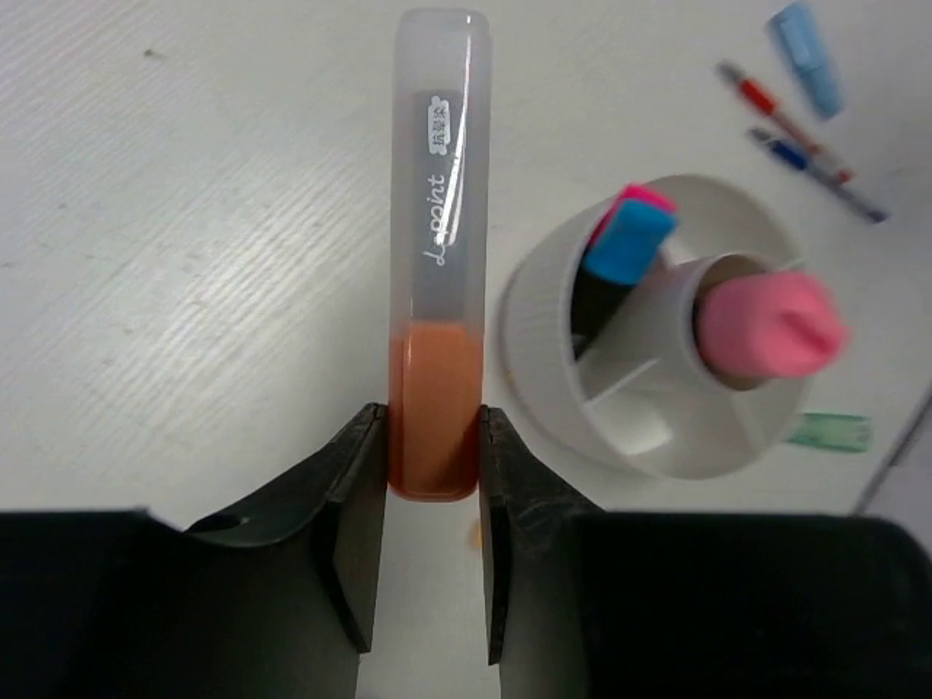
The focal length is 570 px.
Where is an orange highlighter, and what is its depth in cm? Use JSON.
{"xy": [441, 112], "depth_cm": 13.6}
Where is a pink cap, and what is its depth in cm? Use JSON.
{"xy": [762, 324], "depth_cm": 21.2}
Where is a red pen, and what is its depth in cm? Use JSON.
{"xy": [749, 88], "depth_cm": 39.7}
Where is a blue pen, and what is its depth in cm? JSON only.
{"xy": [778, 146], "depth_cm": 40.5}
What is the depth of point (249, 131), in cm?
30.0
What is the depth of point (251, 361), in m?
0.298
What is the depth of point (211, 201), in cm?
29.4
